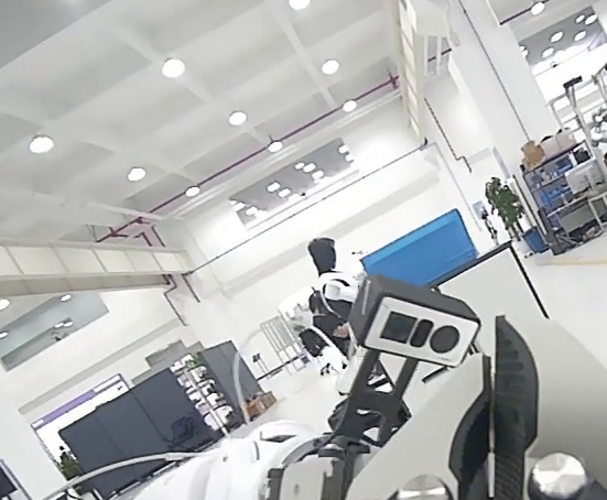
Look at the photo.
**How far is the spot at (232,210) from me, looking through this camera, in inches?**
275.3 in

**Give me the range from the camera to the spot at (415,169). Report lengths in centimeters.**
661.1 cm

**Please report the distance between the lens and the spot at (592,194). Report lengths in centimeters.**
568.1 cm

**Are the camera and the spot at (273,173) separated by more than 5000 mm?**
yes

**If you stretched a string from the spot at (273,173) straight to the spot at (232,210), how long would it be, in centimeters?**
67.1 cm

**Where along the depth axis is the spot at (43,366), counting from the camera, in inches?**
262.7 in

